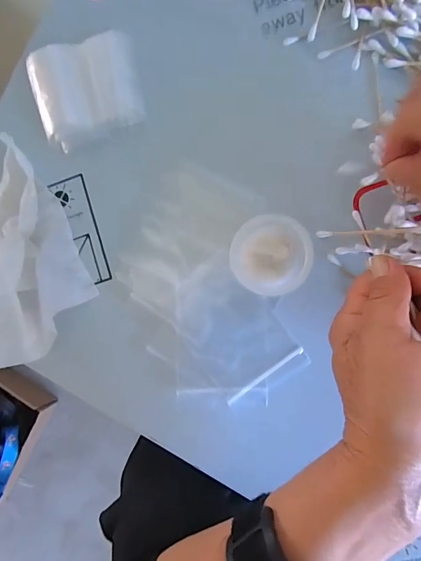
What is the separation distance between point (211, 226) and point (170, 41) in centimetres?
15.1

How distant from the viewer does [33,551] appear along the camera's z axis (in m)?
0.791

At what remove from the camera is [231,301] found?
0.909 ft

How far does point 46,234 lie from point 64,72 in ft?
0.426

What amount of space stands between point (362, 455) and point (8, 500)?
2.874 ft

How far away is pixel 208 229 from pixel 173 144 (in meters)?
0.072

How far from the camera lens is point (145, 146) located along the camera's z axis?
288 mm

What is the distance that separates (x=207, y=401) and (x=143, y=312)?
8.3 cm

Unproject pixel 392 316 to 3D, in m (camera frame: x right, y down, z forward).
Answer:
(0.094, 0.019, 0.188)

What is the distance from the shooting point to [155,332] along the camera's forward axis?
279mm

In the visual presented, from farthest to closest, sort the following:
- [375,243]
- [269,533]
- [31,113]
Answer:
[31,113]
[375,243]
[269,533]

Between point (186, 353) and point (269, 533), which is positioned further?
point (186, 353)

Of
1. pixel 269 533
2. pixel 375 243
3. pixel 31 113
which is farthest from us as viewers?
pixel 31 113

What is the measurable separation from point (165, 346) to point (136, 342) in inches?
0.92

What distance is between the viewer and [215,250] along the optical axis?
10.87 inches

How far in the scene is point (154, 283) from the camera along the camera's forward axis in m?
0.281

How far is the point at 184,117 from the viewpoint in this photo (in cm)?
28.6

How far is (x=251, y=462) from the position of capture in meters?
0.267

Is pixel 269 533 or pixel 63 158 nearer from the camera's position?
pixel 269 533

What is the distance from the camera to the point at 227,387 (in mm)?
273

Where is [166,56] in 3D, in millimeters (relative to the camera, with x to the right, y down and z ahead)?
(-34, -176, 287)

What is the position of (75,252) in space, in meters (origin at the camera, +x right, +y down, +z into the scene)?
(-0.109, -0.022, 0.294)

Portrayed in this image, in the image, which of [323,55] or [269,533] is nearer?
[269,533]
